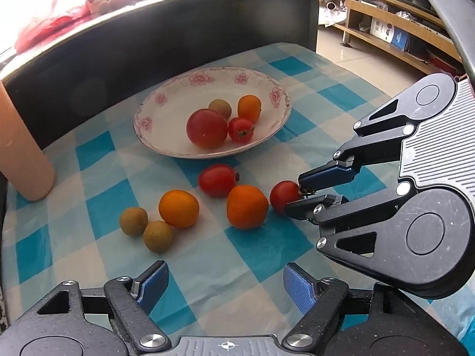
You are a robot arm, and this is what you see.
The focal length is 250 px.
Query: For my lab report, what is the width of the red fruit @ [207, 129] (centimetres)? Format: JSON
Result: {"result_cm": 4.2}
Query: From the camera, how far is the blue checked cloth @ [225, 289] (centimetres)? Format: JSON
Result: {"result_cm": 18.9}
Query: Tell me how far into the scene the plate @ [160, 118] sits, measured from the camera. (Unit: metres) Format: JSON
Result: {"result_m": 0.295}
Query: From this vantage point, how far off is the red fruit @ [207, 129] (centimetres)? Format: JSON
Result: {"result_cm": 23.8}
